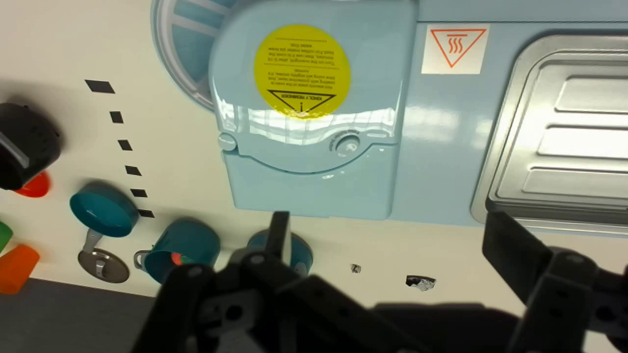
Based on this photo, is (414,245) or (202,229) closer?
(414,245)

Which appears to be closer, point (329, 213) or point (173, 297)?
point (173, 297)

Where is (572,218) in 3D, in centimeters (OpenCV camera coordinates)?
(20.3, 3.3, 28.4)

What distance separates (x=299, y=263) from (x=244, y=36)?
0.440 metres

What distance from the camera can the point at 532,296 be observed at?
0.297 ft

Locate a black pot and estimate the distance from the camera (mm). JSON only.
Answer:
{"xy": [24, 147], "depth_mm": 511}

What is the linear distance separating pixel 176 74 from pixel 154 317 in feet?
0.725

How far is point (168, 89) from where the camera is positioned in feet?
1.619

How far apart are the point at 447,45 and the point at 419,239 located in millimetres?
407

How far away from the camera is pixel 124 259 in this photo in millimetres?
759

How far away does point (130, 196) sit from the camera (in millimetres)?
639

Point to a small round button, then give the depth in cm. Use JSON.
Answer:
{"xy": [348, 144], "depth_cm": 26.2}

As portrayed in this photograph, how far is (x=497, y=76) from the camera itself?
224 millimetres

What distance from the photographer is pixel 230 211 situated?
62.0cm

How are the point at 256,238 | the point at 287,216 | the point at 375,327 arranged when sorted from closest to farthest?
1. the point at 375,327
2. the point at 287,216
3. the point at 256,238

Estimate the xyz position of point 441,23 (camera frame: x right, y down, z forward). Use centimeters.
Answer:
(7.4, -9.0, 21.1)

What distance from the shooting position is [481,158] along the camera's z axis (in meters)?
0.261

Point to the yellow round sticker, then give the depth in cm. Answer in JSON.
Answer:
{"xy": [302, 70], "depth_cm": 23.5}

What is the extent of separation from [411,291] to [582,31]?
537 mm

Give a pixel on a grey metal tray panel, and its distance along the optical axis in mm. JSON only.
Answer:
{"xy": [584, 142], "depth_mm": 249}

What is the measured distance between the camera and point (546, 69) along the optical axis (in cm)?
21.9
